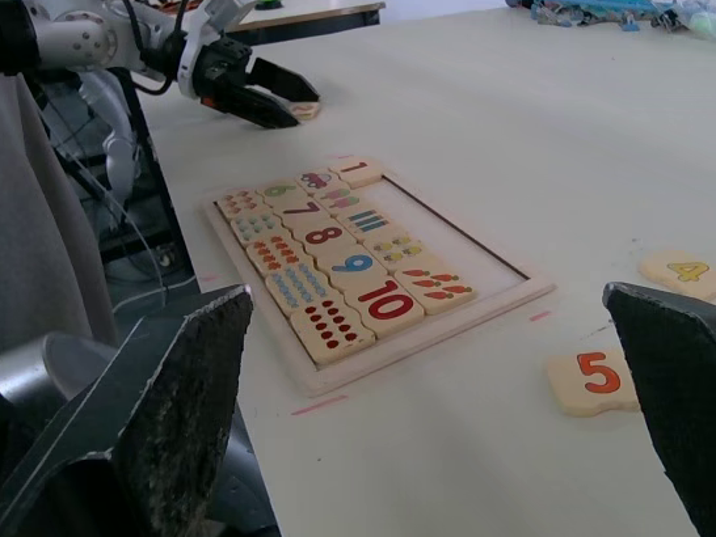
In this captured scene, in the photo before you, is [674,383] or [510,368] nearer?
[674,383]

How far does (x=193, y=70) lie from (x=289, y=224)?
24.0cm

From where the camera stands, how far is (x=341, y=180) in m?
0.36

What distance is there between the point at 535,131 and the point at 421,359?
27.1 centimetres

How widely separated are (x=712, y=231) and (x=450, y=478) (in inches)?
8.27

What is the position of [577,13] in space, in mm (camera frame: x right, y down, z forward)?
(326, -379, 740)

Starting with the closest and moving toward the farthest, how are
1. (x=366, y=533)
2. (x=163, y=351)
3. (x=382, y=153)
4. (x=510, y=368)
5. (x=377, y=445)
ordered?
(x=163, y=351) < (x=366, y=533) < (x=377, y=445) < (x=510, y=368) < (x=382, y=153)

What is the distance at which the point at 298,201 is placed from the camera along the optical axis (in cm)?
33.5

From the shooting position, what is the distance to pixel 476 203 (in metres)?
0.32

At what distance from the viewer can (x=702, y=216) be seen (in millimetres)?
280

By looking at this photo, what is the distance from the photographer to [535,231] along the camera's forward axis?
286 mm

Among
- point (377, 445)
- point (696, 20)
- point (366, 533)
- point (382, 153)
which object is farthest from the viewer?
point (696, 20)

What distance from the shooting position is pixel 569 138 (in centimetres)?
39.0

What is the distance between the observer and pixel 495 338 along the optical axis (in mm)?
219

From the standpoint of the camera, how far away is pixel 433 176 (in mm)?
358

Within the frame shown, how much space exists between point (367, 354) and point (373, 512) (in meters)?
0.07

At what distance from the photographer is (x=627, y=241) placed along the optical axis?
0.27 meters

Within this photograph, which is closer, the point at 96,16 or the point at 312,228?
the point at 312,228

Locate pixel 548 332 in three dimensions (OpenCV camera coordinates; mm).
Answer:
(83, 28, 218)

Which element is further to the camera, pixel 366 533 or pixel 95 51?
pixel 95 51

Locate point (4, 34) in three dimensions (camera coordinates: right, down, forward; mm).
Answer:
(-275, -182, 405)

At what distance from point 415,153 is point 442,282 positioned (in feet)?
0.57

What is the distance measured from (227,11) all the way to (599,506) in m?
0.47
